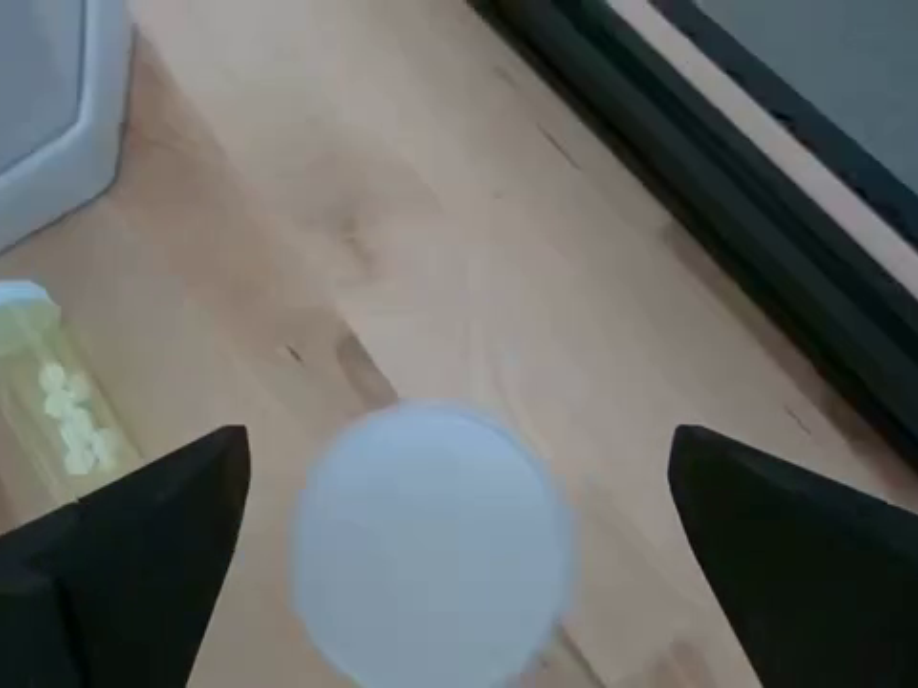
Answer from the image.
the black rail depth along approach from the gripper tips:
0.065 m
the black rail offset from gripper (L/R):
Right: 0.077 m
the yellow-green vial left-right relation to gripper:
Left
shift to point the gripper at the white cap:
Left: 0.007 m, down: 0.005 m
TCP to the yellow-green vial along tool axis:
0.066 m
